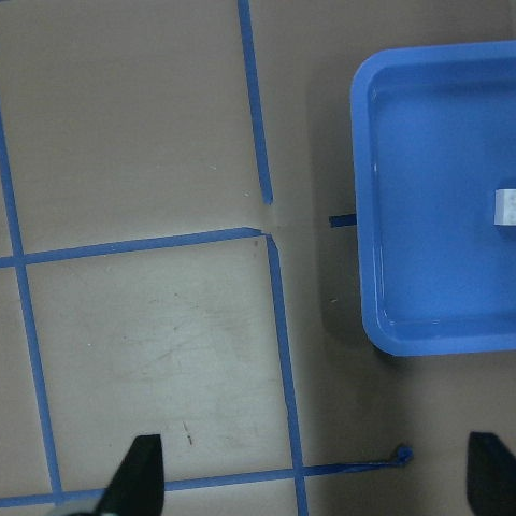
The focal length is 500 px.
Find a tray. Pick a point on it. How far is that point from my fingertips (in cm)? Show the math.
Where the fingertips would meet: at (317, 438), depth ≈ 16.0 cm
Tray: at (448, 141), depth ≈ 45.6 cm
Forward = object depth − fingertip depth = 45.6 − 16.0 = 29.6 cm
Right of the fingertips ≈ 14.2 cm
Down from the fingertips ≈ -16.5 cm
Distance = √(forward² + right² + down²) = √(29.6² + 14.2² + (-16.5)²) = 36.7 cm
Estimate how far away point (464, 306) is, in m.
0.470
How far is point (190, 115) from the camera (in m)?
0.460
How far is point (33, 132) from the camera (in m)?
0.464
